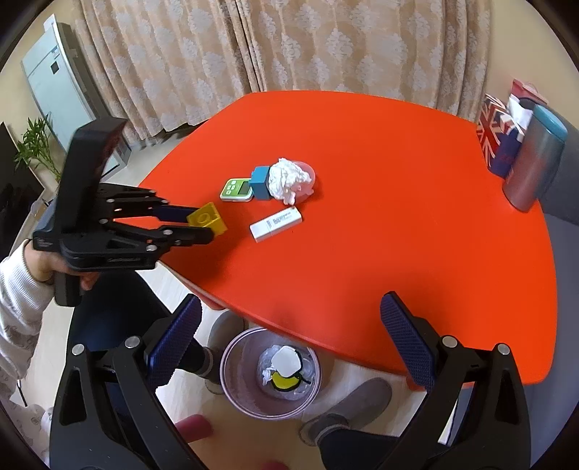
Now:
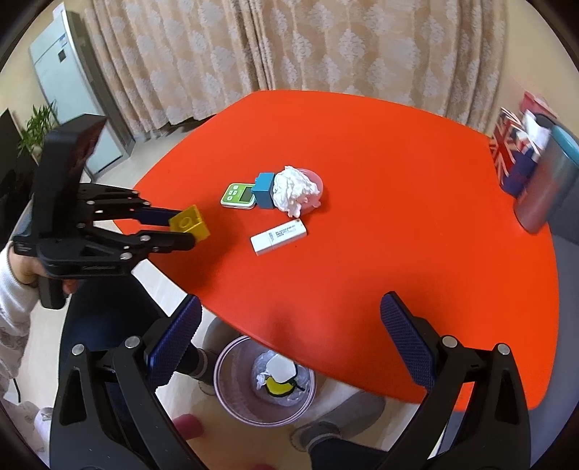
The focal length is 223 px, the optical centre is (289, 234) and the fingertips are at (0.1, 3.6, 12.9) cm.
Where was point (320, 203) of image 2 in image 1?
[313, 191]
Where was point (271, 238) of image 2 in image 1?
[269, 225]
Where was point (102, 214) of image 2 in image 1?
[121, 212]
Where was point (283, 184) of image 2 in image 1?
[278, 174]
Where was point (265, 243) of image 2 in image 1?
[263, 230]
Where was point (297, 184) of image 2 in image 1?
[291, 174]
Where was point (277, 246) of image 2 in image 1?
[275, 232]
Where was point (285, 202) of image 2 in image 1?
[280, 190]
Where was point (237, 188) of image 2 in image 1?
[235, 183]
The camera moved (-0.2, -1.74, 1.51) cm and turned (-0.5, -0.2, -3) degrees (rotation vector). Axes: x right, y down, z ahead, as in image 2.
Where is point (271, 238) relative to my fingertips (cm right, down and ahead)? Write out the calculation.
In image 1: (269, 225)
Lens distortion: small
Without the rotation = (269, 225) rotated by (0.5, 0.2, 3) degrees = (270, 222)
Parallax in y = 222 − 238 = -16 px
Pixels from centre = 222 − 234 = -12 px
Depth = (focal length × move down − pixels from centre × move ahead) ÷ parallax = (223 × (-1.74) − (-12) × 1.51) ÷ (-16) = (-388.02 − (-18.12)) ÷ (-16) = -369.9 ÷ (-16) = 23.1 cm
Right of the camera = (x − centre x) × depth ÷ focal length = (271 − 289) × 23.1 ÷ 223 = -1.9 cm
Down from the camera = (y − centre y) × depth ÷ focal length = (238 − 234) × 23.1 ÷ 223 = 0.4 cm
From the fingertips = (right, down, depth) − fingertips = (-1.9, 0.4, 23.1) − (0.1, 3.6, 12.9) = (-2.0, -3.2, 10.2) cm
Between the fingers? no
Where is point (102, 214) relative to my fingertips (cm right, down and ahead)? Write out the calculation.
In image 1: (121, 212)
Lens distortion: too large to triangulate
Depth by eye ≈ 16.3 cm
Right of the camera ≈ -18.6 cm
Down from the camera ≈ -2.0 cm
From the fingertips = (right, down, depth) − fingertips = (-18.6, -2.0, 16.3) − (0.1, 3.6, 12.9) = (-18.7, -5.6, 3.4) cm
Between the fingers? no
